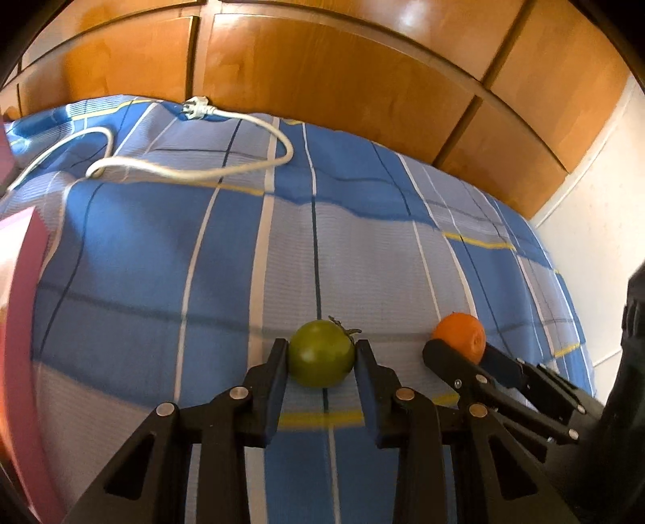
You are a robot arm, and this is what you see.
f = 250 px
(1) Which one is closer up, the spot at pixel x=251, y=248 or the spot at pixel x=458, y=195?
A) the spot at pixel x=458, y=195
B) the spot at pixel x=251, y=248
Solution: B)
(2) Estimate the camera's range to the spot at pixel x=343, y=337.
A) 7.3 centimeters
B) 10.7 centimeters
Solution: B)
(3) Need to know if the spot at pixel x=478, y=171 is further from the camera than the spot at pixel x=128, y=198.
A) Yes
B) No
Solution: A)
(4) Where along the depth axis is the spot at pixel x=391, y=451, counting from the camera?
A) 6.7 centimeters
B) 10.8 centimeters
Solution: B)
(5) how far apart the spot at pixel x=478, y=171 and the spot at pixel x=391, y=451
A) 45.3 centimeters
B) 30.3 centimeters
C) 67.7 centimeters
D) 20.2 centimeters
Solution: A)
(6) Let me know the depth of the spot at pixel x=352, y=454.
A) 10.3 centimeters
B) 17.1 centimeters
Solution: A)
